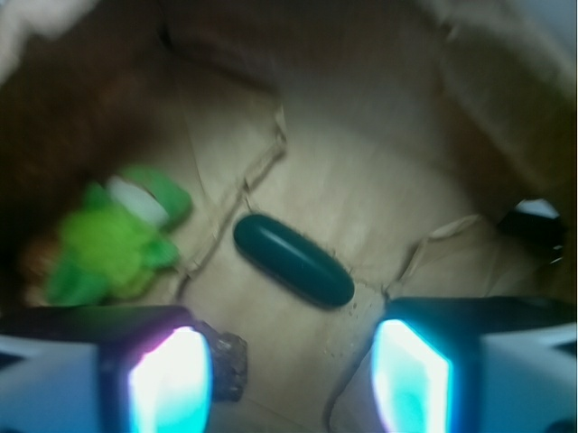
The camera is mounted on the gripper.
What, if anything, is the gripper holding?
nothing
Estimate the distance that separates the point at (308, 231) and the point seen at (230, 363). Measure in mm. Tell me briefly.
Close to 81 mm.
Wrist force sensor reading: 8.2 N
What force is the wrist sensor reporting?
8.2 N
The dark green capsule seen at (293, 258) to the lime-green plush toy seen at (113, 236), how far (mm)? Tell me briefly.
Approximately 83 mm.
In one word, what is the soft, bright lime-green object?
toy
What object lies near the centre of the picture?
a dark green capsule-shaped object
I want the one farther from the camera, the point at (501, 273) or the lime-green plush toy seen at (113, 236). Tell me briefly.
The point at (501, 273) lies farther out.
